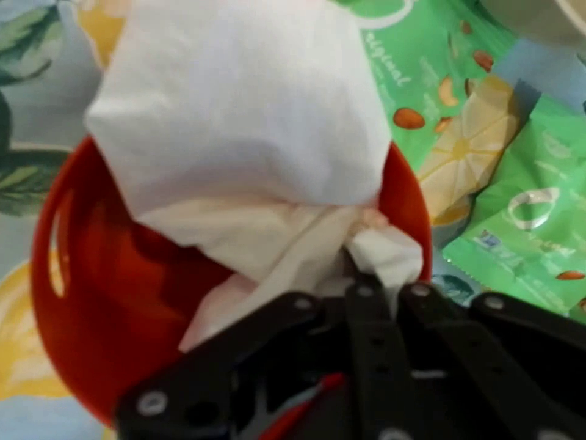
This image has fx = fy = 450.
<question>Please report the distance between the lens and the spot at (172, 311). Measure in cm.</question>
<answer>About 18.7 centimeters from the camera.</answer>
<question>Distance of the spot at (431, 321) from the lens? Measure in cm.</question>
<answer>Roughly 10.8 centimeters from the viewpoint.</answer>
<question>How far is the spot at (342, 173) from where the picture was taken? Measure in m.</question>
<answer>0.148 meters or so.</answer>
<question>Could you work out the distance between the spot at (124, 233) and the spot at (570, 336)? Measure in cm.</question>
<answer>About 15.4 centimeters.</answer>
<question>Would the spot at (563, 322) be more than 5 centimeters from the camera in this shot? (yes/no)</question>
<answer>Yes.</answer>
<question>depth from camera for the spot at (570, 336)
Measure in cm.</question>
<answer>10.6 centimeters.</answer>
